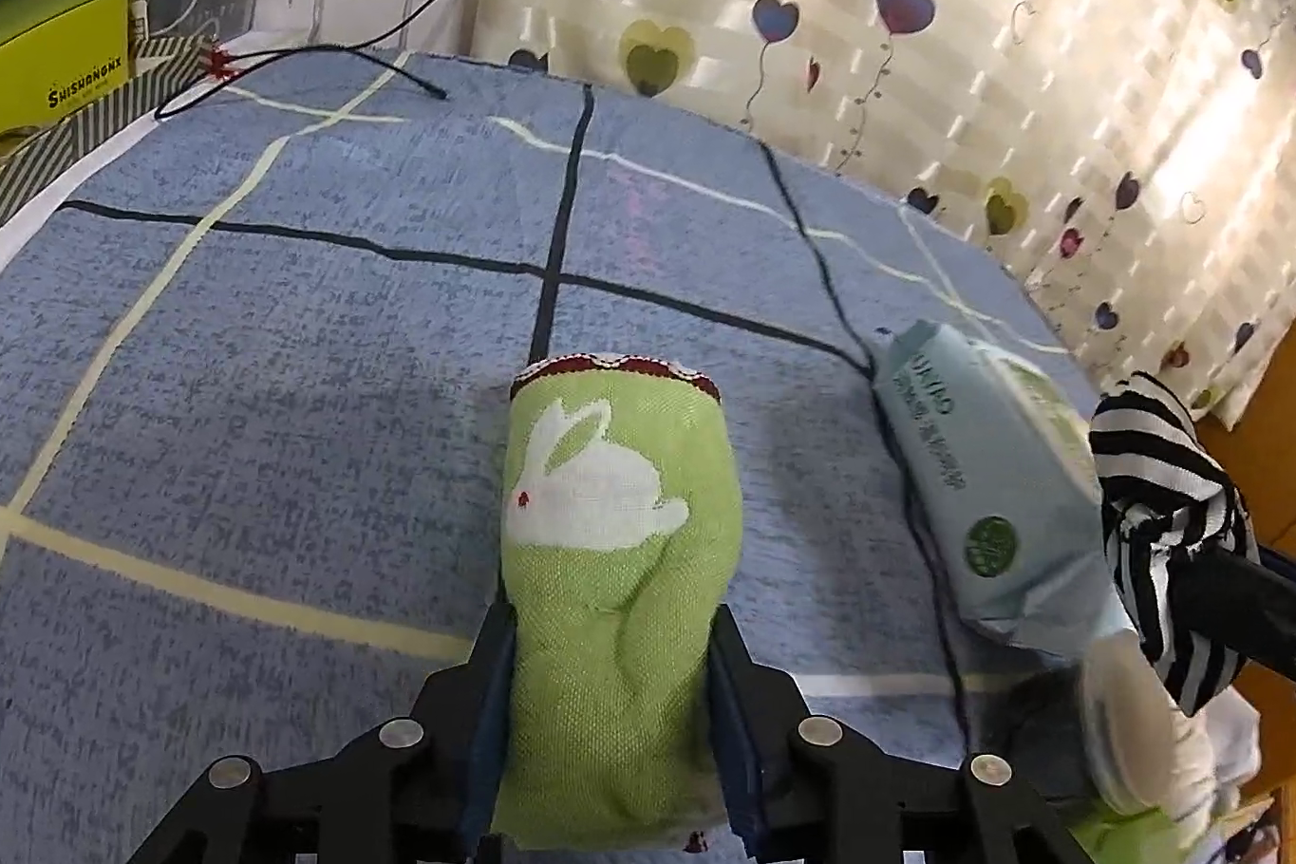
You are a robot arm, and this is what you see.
whats closer to the camera the green rolled cloth at (617, 568) or the blue bedspread at (247, 425)
1) the blue bedspread 2) the green rolled cloth
Answer: 2
Determine whether the green rolled cloth at (617, 568) is narrower than 9 cm.
1) No 2) Yes
Answer: 2
